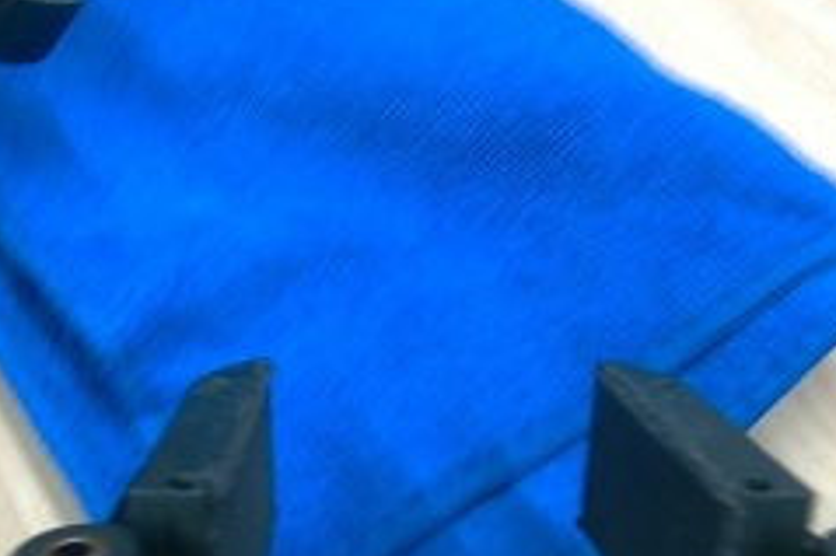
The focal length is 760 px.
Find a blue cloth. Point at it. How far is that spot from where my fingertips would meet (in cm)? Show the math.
Where the fingertips would meet: pixel (425, 414), depth ≈ 11.2 cm
Blue cloth: pixel (397, 215), depth ≈ 14.9 cm
Ahead = object depth - fingertip depth = 14.9 - 11.2 = 3.7 cm
Right of the fingertips ≈ -0.3 cm
Down from the fingertips ≈ -3.7 cm
Distance = √(ahead² + right² + down²) = √(3.7² + (-0.3)² + (-3.7)²) = 5.2 cm
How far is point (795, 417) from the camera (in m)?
0.149
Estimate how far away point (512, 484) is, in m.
0.124
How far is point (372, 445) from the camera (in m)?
0.128
